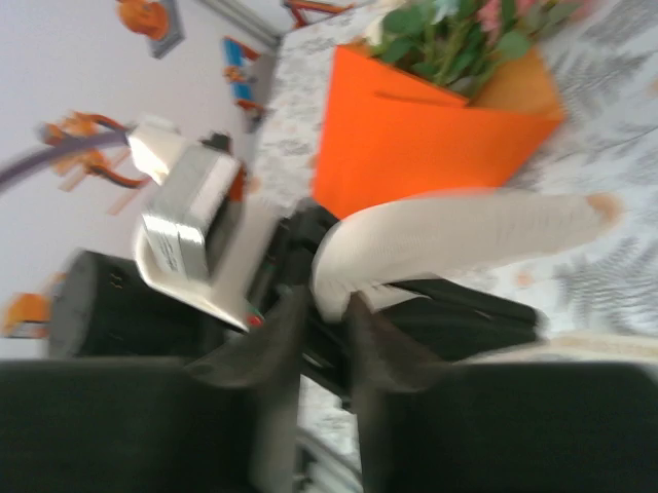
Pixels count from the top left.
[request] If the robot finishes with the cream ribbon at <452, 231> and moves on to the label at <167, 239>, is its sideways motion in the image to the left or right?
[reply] Left
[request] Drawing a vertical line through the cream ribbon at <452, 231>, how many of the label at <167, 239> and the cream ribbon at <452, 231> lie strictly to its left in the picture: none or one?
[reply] One
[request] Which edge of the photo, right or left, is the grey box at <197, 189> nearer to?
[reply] Left
